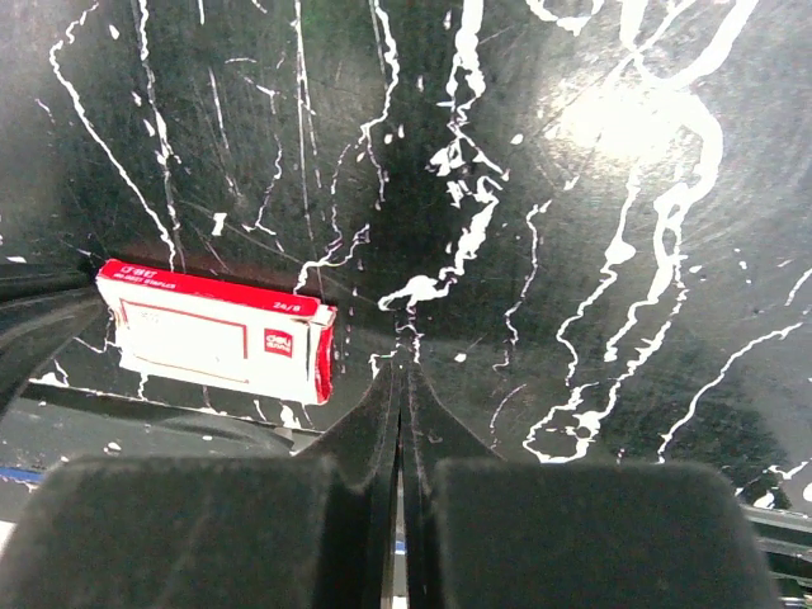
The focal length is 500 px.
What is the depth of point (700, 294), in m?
0.14
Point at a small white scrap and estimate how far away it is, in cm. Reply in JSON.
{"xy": [221, 215], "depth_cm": 14.5}
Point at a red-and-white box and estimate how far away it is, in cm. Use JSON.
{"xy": [201, 330], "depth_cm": 15.8}
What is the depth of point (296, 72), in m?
0.12
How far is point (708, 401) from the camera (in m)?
0.17
